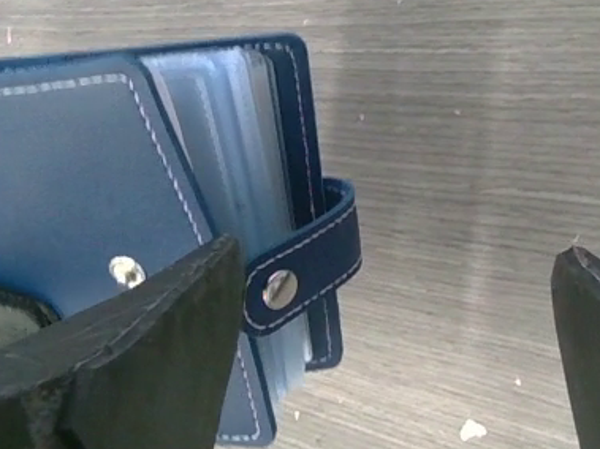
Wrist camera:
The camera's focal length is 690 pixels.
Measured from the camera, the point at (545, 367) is 9 inches away.
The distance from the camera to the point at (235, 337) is 6 inches.
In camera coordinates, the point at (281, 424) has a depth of 12 inches.
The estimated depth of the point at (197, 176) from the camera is 6 inches.
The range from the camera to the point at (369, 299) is 11 inches.
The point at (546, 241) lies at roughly 9 inches from the camera.
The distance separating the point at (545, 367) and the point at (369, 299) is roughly 3 inches.
